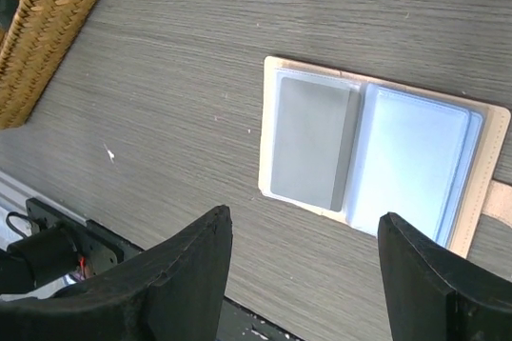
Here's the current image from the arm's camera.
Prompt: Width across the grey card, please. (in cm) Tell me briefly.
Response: Just about 5.6 centimeters.

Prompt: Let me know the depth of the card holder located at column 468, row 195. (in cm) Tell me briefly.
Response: The camera is 23.7 centimeters from the card holder located at column 468, row 195.

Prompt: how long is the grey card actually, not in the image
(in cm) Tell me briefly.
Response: My estimate is 8.8 centimeters.

